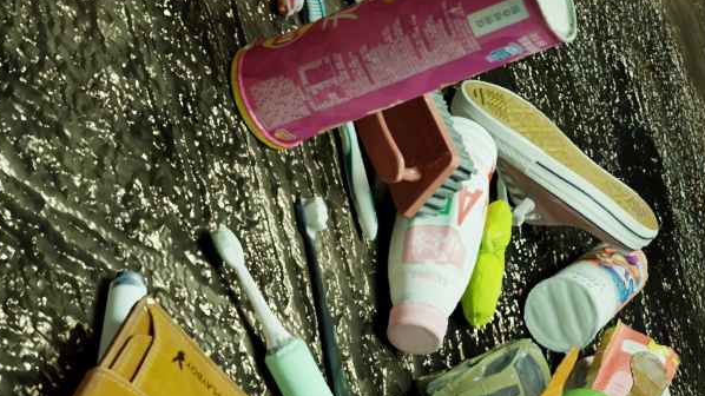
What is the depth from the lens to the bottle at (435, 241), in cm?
81.4
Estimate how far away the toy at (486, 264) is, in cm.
87.0
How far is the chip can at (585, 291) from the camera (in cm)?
107.4
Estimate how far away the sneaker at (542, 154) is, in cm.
101.1
